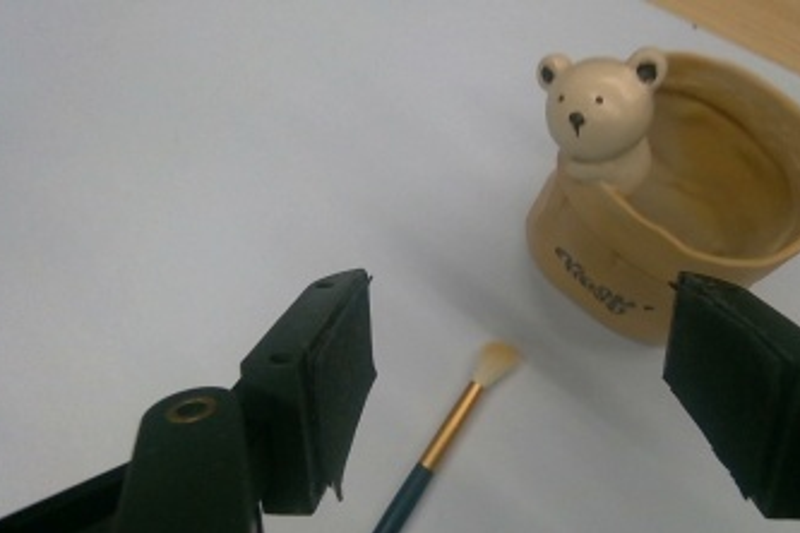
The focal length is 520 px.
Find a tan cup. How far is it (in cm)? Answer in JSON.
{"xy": [729, 210], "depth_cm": 20.1}
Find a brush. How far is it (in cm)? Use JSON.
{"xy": [498, 356], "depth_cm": 20.4}
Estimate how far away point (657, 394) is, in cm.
20.2
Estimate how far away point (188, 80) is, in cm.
26.1
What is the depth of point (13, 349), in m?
0.211
